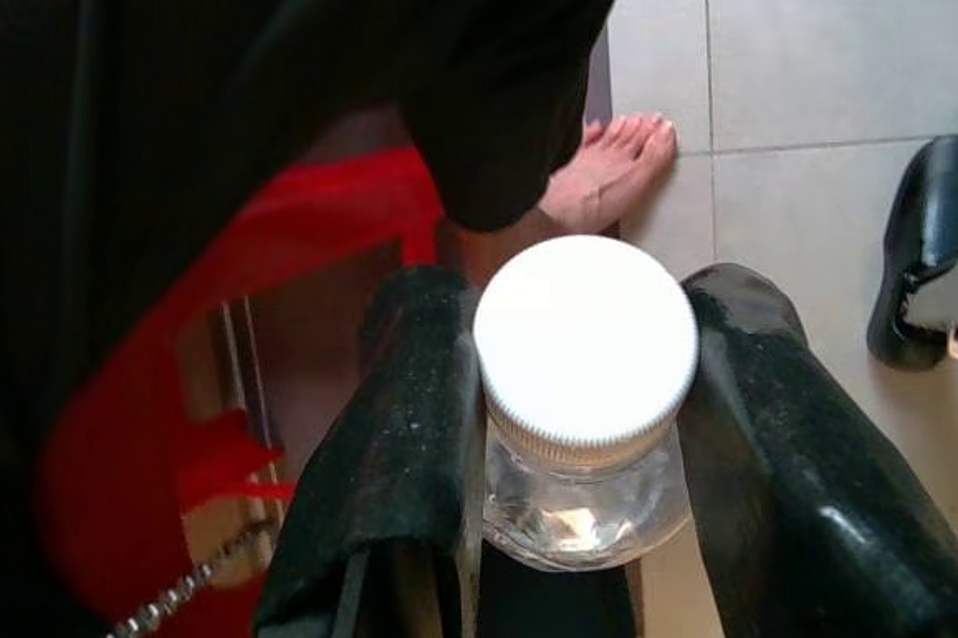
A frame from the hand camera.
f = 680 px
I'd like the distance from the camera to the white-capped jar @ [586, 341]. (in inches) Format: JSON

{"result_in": 3.1}

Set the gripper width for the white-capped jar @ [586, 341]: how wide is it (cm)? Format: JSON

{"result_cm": 2.2}

